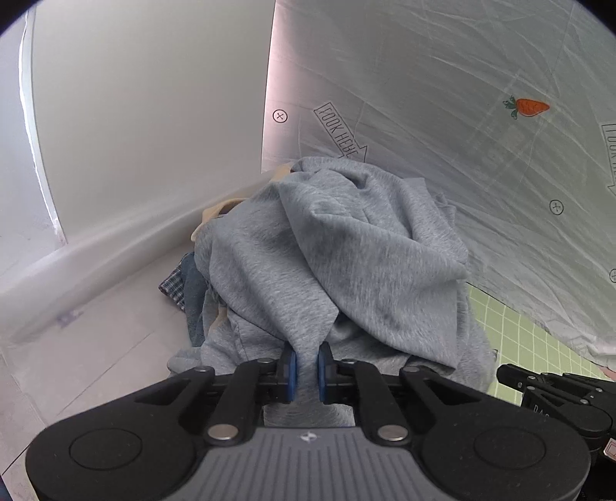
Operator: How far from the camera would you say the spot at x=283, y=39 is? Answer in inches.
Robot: 14 inches
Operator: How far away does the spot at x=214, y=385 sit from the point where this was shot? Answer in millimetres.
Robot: 86 millimetres
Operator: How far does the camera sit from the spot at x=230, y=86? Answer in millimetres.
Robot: 329 millimetres
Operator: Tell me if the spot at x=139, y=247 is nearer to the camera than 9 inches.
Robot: no
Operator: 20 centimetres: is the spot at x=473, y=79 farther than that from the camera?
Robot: yes
